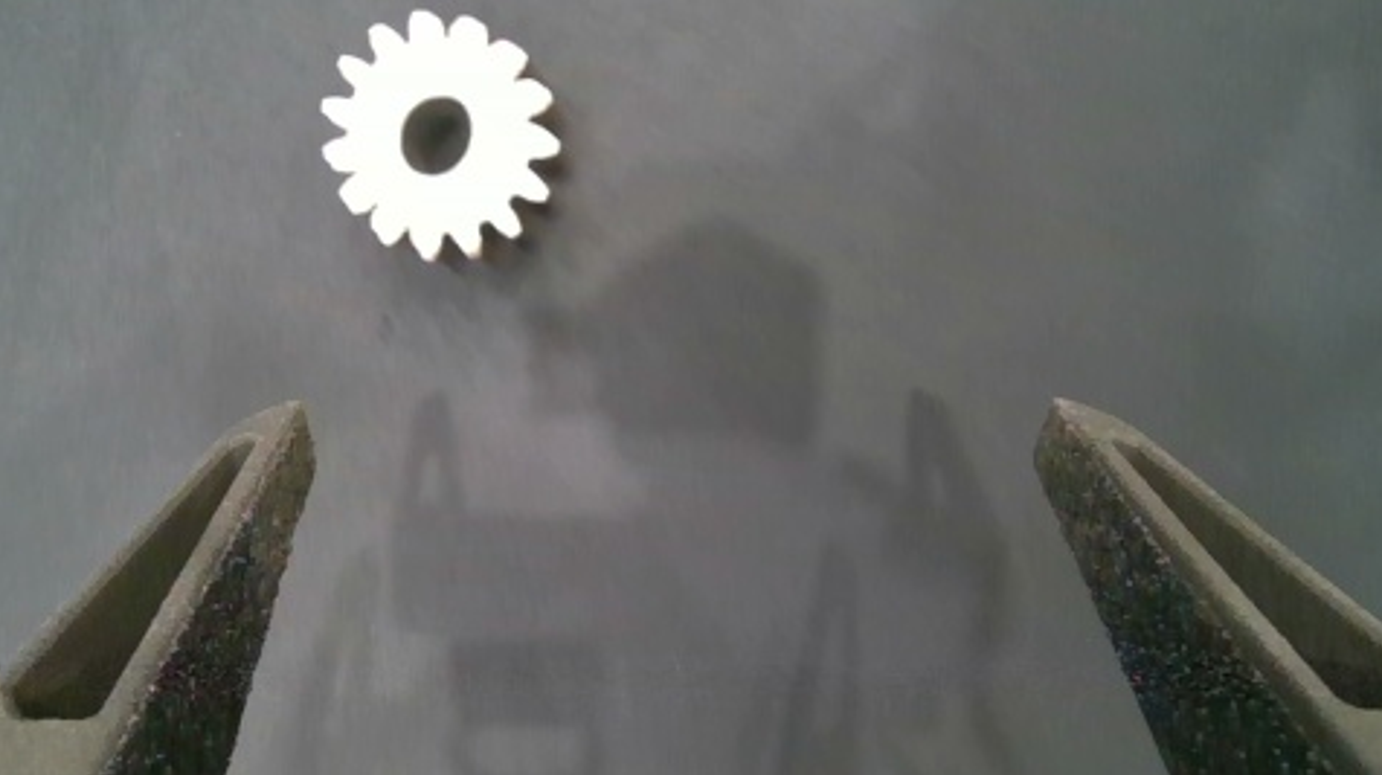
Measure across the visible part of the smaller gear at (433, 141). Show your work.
Physical span ~ 4.0 cm
Opposite edges: (363, 212), (521, 54)
Span in the image = sqrt((521 - 363)**2 + (212 - 54)**2) = 223 px
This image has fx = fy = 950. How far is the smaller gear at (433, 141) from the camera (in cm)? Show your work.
Distance from the camera = focal length * physical span / span in the image = 950 * 4.0 / 223 = 17.0 cm
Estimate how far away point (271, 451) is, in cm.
11.0
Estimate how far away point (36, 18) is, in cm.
19.7
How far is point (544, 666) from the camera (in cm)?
21.3
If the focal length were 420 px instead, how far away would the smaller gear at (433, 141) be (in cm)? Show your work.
Distance from the camera = focal length * physical span / span in the image = 420 * 4.0 / 223 = 7.5 cm
